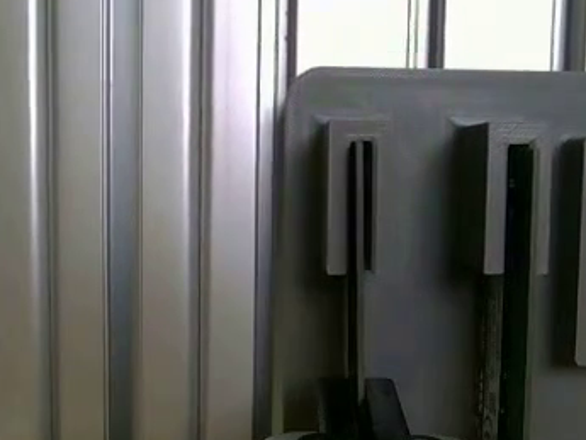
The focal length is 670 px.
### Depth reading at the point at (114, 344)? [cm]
18.1

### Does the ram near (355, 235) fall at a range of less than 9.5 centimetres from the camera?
no

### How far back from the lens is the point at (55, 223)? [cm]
17.8

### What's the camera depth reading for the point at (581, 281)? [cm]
16.4

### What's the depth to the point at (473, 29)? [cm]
17.7

